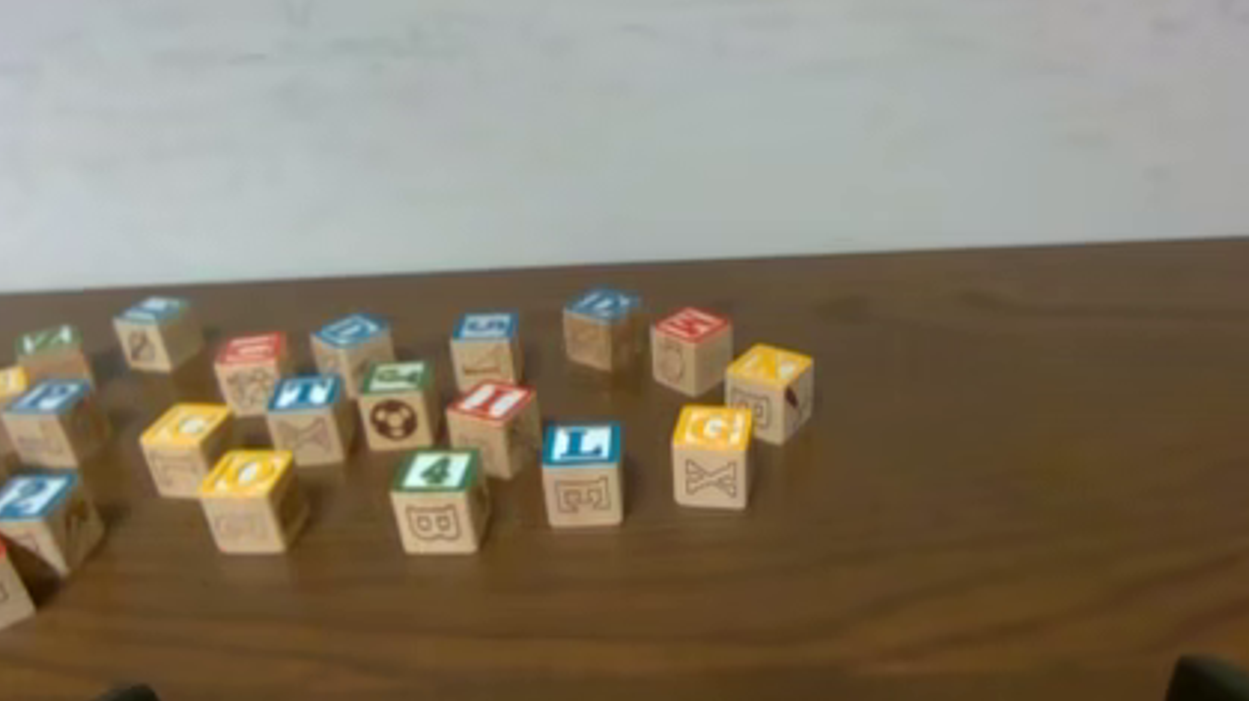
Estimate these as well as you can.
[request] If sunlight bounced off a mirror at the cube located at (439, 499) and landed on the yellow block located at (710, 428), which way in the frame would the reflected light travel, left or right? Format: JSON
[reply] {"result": "right"}
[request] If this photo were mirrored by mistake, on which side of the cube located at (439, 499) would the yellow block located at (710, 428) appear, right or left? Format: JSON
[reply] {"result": "left"}
